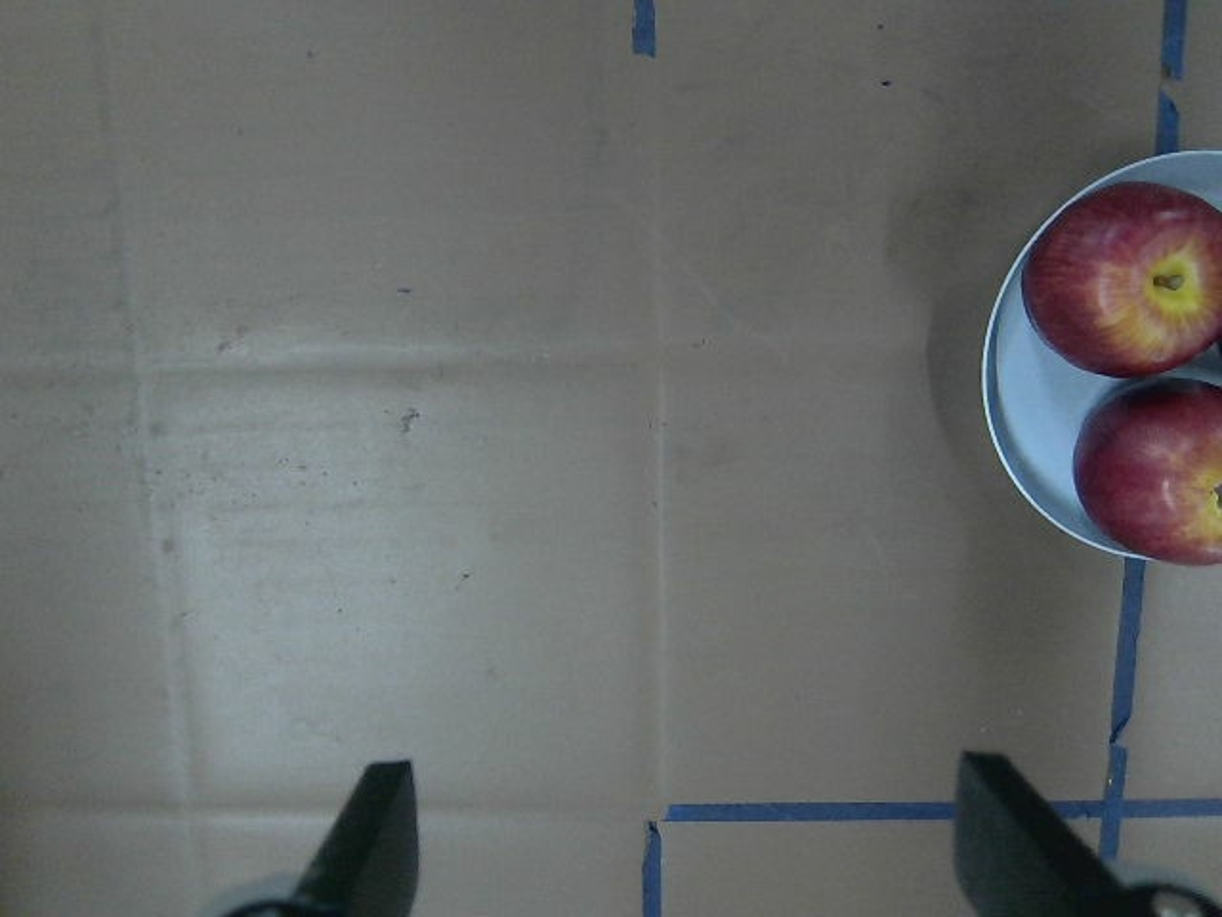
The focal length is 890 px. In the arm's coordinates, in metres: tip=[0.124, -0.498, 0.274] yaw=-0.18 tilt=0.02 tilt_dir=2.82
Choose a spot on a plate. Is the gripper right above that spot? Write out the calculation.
Plate: pixel (1041, 400)
Where the gripper would land: (654, 524)
Error right in the picture: about 0.178 m
Error up in the picture: about 0.058 m
Picture right, in the arm's axes = (cos(yaw), sin(yaw)) = (cos(-0.18), sin(-0.18)) = (0.984, -0.179)
Picture up, in the arm's axes = (-sin(yaw), cos(yaw)) = (0.179, 0.984)
Move = error right * picture right + error up * picture up = 0.178 * (0.984, -0.179) + 0.058 * (0.179, 0.984) = (0.186, 0.025) m
Target = tip + move = (0.124, -0.498) + (0.186, 0.025) = (0.310, -0.473) m
Length of the move = sqrt(0.186^2 + 0.025^2) = 0.188 m
Lined up (within 0.02 m)? 0.188 >= 0.02, so no
